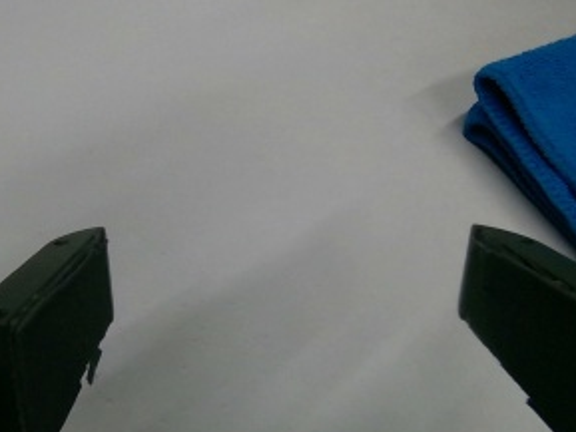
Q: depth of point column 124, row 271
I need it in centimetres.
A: About 13.3 cm
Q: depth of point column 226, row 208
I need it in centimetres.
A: About 15.3 cm
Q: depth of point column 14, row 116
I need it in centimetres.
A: About 15.5 cm
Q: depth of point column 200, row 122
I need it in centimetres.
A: About 17.0 cm
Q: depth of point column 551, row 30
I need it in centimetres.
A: About 25.0 cm
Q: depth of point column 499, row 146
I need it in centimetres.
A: About 18.9 cm
